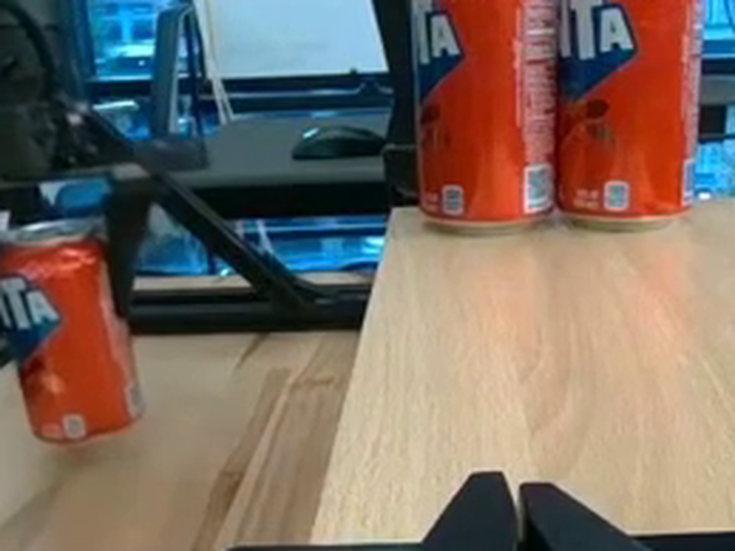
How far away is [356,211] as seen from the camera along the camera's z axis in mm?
1195

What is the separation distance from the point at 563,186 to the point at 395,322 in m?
0.154

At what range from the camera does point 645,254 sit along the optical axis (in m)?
0.379

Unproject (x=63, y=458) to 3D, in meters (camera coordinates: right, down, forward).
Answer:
(-0.183, 0.112, 0.565)

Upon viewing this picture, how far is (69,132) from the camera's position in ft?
1.638

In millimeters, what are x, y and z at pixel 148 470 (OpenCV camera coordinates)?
(-128, 115, 545)

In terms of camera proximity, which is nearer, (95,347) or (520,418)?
(520,418)

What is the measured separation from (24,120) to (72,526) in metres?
0.206

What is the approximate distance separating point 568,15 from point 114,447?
372 millimetres

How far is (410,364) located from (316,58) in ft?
10.584

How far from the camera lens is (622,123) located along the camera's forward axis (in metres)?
0.402

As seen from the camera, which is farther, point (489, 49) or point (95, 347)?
point (95, 347)

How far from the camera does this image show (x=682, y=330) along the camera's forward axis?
0.947 ft

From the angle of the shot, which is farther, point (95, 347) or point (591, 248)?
point (95, 347)

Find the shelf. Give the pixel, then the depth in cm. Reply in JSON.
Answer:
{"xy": [713, 384], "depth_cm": 24.4}

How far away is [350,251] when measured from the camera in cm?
119.8

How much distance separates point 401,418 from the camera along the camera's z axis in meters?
0.237

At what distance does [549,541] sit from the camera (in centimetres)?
8.2
